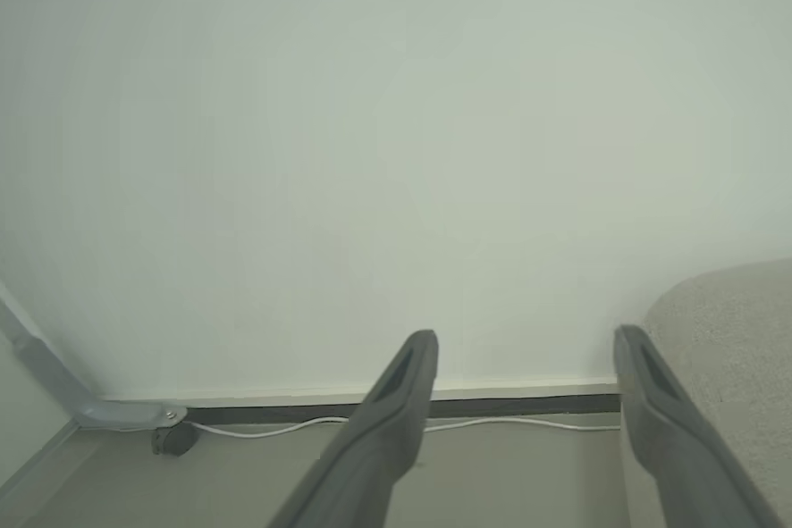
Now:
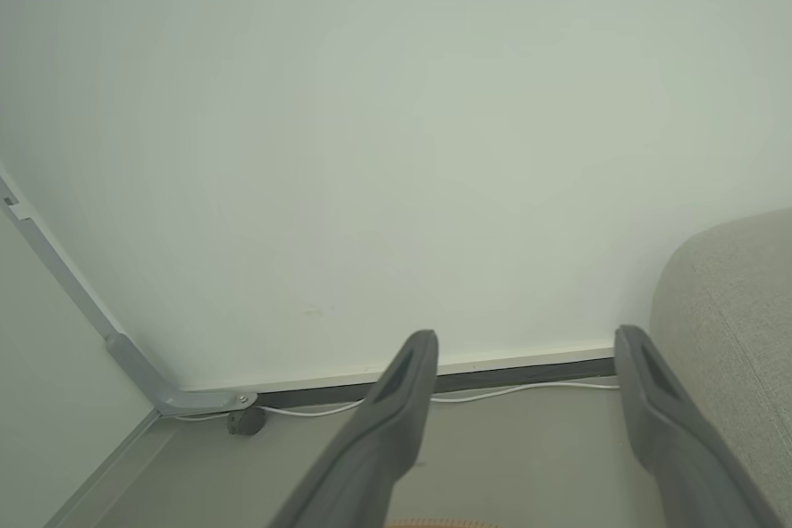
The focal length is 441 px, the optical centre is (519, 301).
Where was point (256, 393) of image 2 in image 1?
[186, 408]
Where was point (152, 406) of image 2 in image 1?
[69, 416]
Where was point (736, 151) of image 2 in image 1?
[736, 182]
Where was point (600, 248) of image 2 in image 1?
[575, 278]
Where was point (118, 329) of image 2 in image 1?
[32, 331]
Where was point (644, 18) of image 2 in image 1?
[641, 18]
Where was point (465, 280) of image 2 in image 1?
[421, 302]
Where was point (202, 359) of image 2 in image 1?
[126, 368]
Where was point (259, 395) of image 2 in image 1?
[189, 410]
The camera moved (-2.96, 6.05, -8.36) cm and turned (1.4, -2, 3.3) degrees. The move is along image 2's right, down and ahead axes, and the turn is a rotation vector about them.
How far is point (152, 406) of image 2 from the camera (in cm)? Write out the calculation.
Match in image 1: (69, 416)
Lens distortion: too large to triangulate
Depth by eye: about 84.9 cm
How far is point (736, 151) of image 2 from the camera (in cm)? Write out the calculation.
Match in image 1: (736, 182)
Lens distortion: small
Without the rotation = (736, 182) rotated by (-1.4, 2, -3.3) degrees = (747, 179)
Disparity in y = 179 - 151 = 28 px
Pixels from centre = 179 - 301 = -122 px
Depth = (focal length * move down - pixels from centre * move ahead) / disparity = (441 * 6.05 - (-122) * (-8.36)) / 28 = (2668.05 - 1019.92) / 28 = 1648.13 / 28 = 58.9 cm
